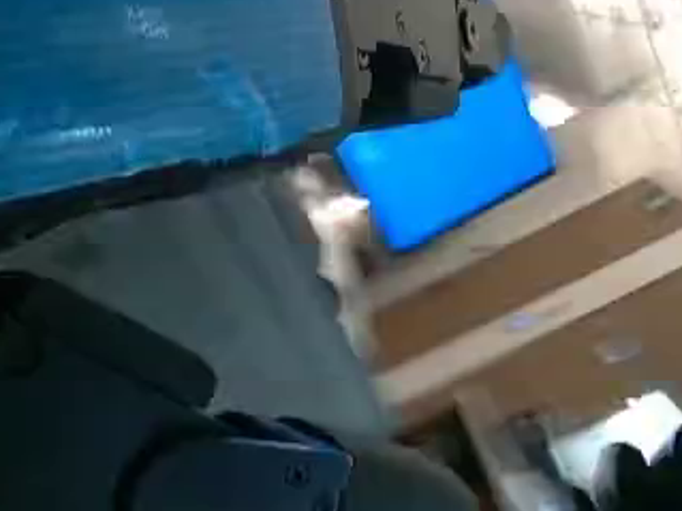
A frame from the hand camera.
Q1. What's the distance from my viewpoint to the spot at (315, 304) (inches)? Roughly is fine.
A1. 46 inches.

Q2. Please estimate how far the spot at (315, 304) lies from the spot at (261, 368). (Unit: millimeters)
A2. 123 millimeters.

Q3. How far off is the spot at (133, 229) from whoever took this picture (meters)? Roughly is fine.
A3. 1.18 meters.

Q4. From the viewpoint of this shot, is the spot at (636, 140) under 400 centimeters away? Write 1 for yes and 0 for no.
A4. 0

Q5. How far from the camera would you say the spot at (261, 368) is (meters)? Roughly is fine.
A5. 1.19 meters.

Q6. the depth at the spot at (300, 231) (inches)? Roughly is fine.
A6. 57 inches.

